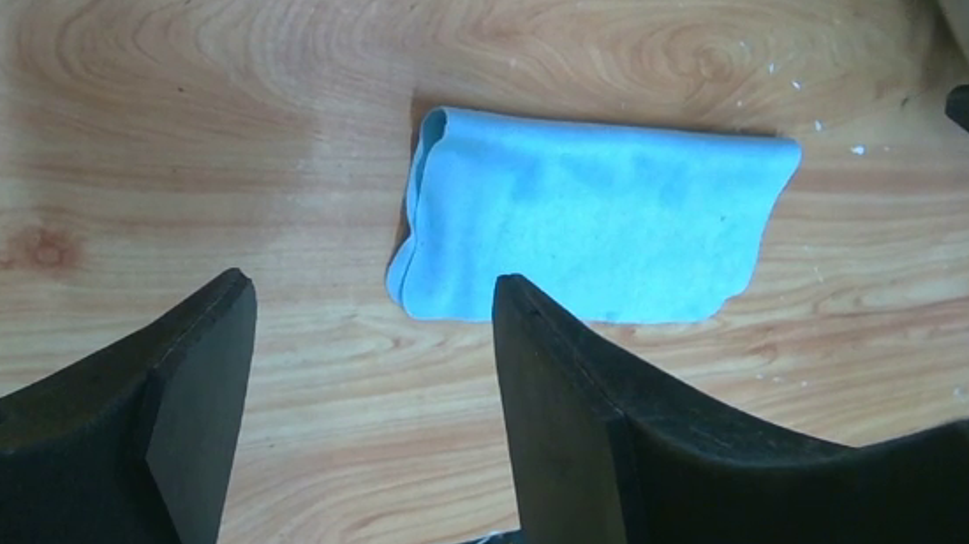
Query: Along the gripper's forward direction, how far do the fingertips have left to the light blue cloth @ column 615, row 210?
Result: 6.8 centimeters.
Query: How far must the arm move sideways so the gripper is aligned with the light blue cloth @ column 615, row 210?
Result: 7.4 centimeters to the right.
